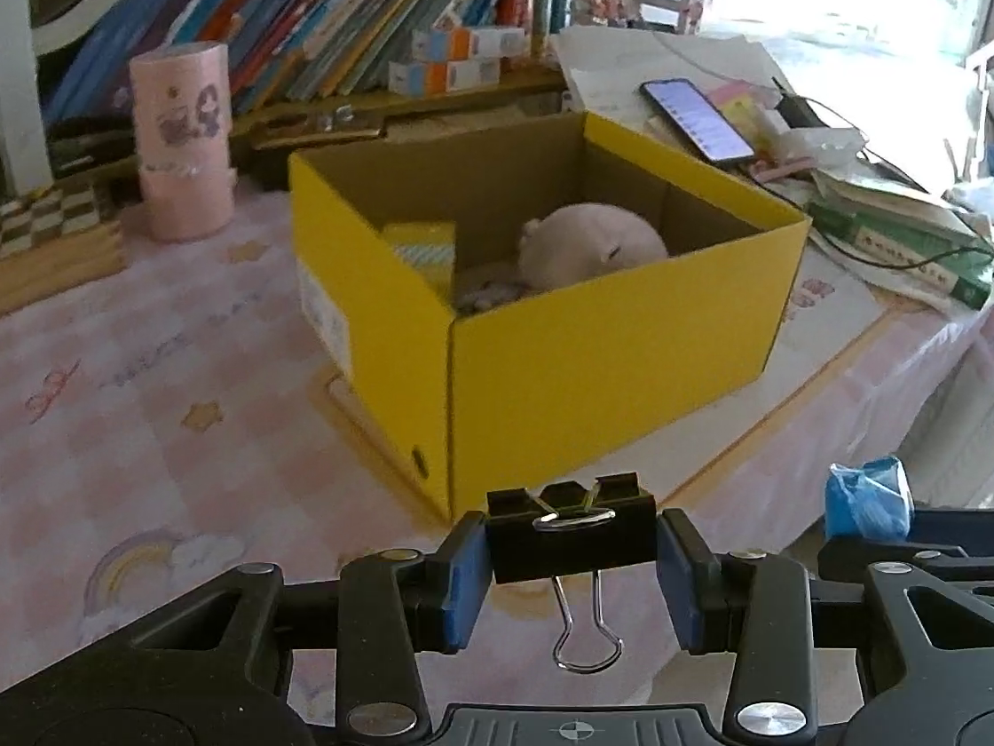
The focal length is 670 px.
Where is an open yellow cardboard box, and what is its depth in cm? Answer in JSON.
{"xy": [613, 339], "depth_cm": 30.6}
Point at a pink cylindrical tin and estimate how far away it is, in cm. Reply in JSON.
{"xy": [183, 144], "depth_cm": 45.2}
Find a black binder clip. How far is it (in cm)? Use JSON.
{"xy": [573, 539], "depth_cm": 14.1}
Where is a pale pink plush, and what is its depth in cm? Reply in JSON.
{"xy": [591, 246], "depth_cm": 36.3}
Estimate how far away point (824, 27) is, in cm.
172.1
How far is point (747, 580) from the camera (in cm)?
9.9
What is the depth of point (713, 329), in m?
0.36
